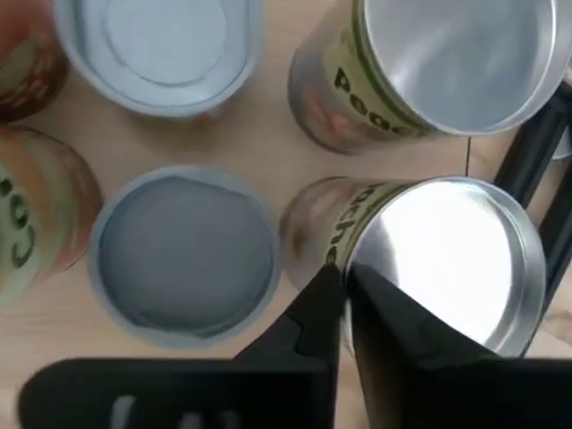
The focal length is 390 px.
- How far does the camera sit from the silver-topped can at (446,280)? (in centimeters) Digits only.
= 12.0
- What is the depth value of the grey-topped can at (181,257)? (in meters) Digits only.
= 0.144
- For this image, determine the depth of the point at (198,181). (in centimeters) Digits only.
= 14.3
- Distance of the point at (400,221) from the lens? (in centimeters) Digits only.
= 11.5
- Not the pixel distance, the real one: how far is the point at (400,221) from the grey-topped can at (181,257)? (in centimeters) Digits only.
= 8.0
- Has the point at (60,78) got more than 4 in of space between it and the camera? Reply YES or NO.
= YES
